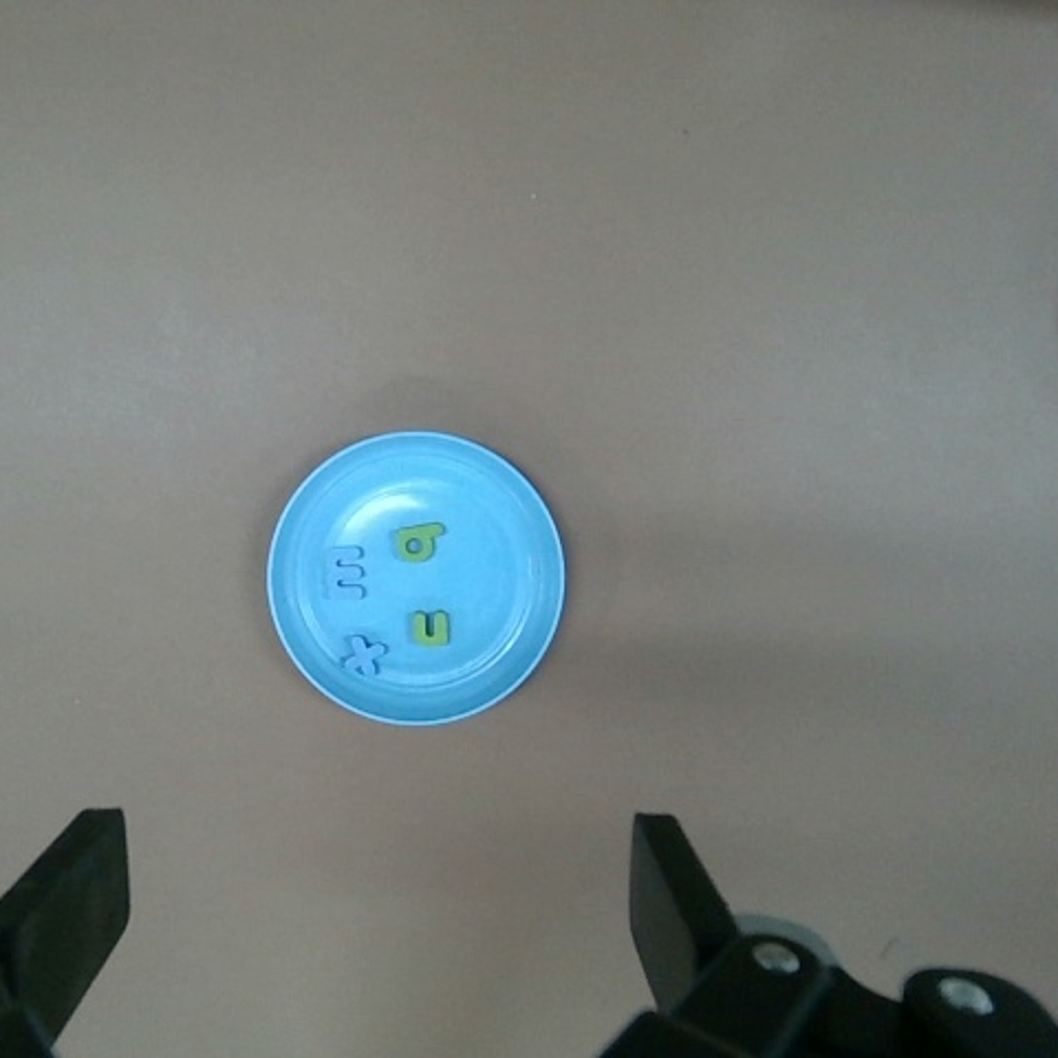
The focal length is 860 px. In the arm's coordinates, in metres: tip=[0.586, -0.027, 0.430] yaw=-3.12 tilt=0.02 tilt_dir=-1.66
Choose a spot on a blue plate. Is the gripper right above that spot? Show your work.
Blue plate: at (417, 549)
Where the gripper would land: (417, 585)
Gap right in the picture ≈ 0.001 m
Gap up in the picture ≈ 0.025 m
Picture right, in the arm's axes = (cos(yaw), sin(yaw)) = (cos(-3.12), sin(-3.12)) = (-1.000, -0.022)
Picture up, in the arm's axes = (-sin(yaw), cos(yaw)) = (0.022, -1.000)
Move = gap right · picture right + gap up · picture up = 0.001 · (-1.000, -0.022) + 0.025 · (0.022, -1.000) = (0.000, -0.025) m
Goal = tip + move = (0.586, -0.027) + (0.000, -0.025) = (0.586, -0.052) m
Length of the move = √(0.000² + (-0.025)²) = 0.025 m
Lined up (within 0.02 m)? 0.025 ≥ 0.02, so no
